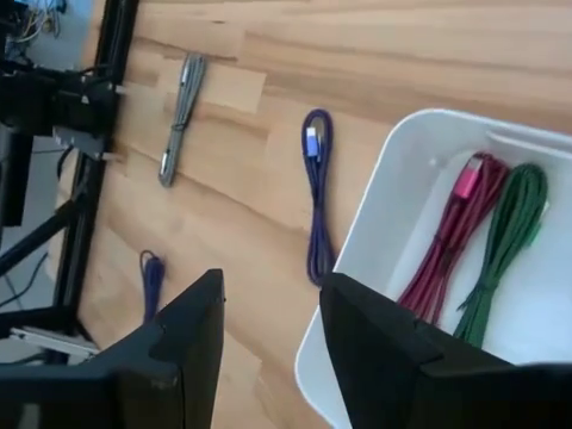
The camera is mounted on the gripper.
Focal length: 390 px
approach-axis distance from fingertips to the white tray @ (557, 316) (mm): 97
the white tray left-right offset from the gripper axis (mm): right 177
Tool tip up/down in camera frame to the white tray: down
